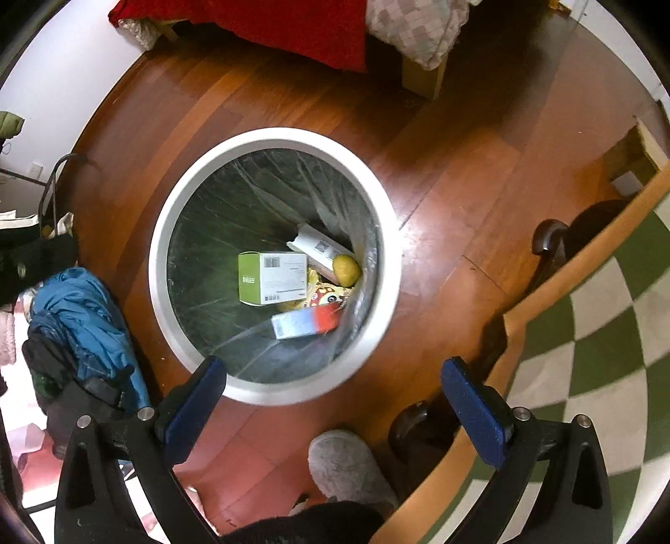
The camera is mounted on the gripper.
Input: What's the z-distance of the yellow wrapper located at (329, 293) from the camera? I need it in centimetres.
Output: around 37.7 cm
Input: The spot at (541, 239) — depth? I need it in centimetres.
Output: around 37.9 cm
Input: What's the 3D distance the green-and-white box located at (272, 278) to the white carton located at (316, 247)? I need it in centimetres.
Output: around 9.1 cm
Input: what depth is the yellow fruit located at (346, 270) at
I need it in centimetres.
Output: around 37.2 cm
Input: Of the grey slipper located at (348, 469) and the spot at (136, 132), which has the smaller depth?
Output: the grey slipper located at (348, 469)
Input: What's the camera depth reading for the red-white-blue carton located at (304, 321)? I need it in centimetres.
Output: around 35.0 cm
